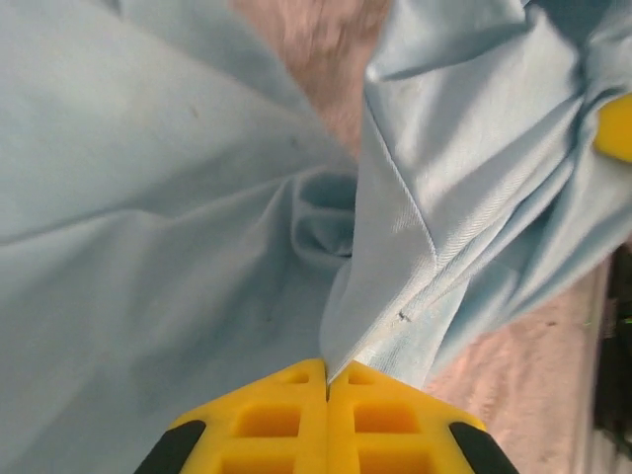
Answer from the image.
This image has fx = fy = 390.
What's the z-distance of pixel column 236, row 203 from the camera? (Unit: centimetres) 16.9 centimetres
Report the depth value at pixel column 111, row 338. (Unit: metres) 0.146 metres
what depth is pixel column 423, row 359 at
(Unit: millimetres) 116 millimetres
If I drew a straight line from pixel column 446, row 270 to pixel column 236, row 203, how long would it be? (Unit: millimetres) 101 millimetres
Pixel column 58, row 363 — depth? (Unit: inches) 5.5 inches
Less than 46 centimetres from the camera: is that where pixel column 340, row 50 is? Yes
